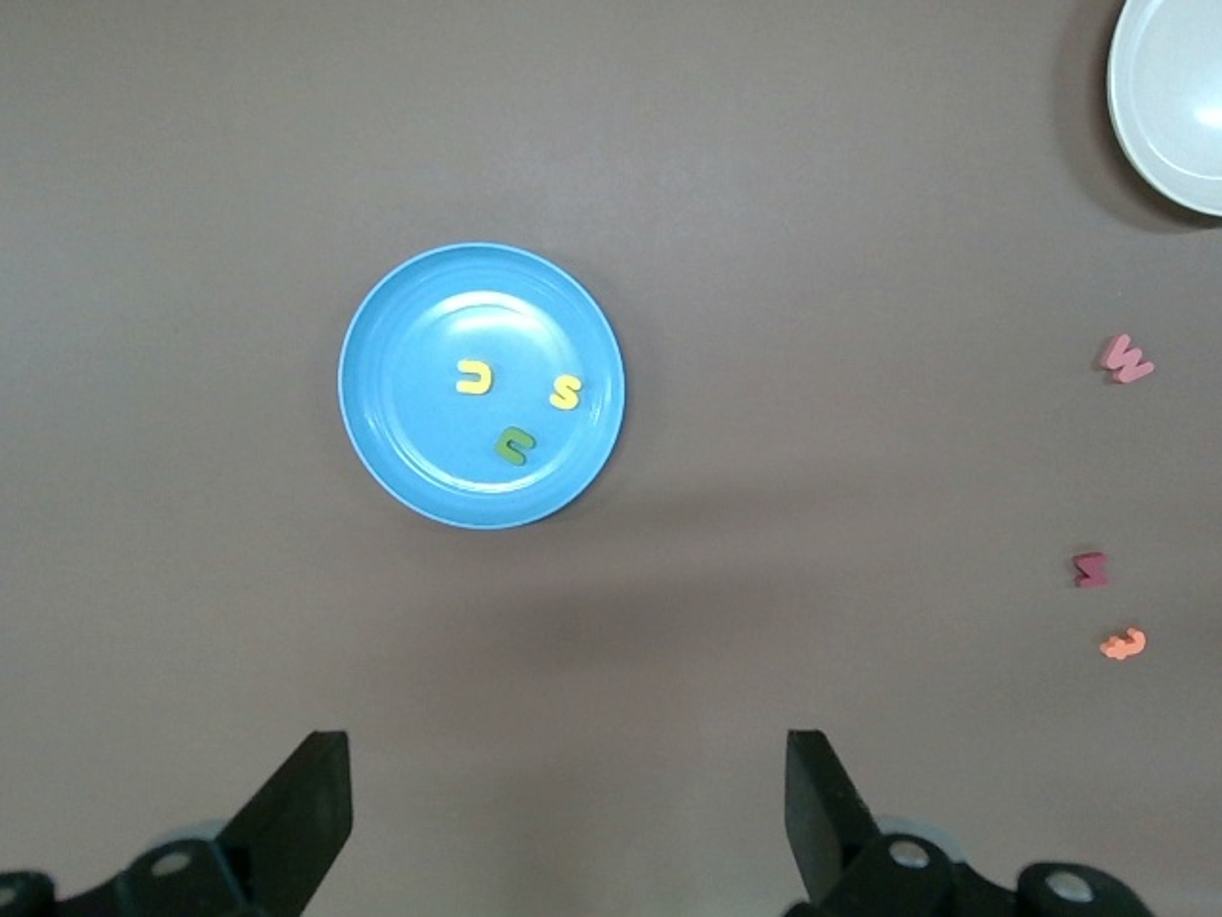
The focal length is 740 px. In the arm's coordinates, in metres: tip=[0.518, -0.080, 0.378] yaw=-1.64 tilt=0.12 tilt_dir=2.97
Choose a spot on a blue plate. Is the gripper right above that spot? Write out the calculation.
Blue plate: pixel (482, 363)
Where the gripper would land: (608, 450)
Error right in the picture ≈ -0.088 m
Error up in the picture ≈ 0.061 m
Picture right, in the arm's axes = (cos(yaw), sin(yaw)) = (cos(-1.64), sin(-1.64)) = (-0.069, -0.998)
Picture up, in the arm's axes = (-sin(yaw), cos(yaw)) = (0.998, -0.069)
Move = error right × picture right + error up × picture up = -0.088 × (-0.069, -0.998) + 0.061 × (0.998, -0.069) = (0.067, 0.084) m
Target = tip + move = (0.518, -0.080) + (0.067, 0.084) = (0.585, 0.004) m
Length of the move = √(0.067² + 0.084²) = 0.107 m
Lined up (within 0.02 m)? 0.107 ≥ 0.02, so no
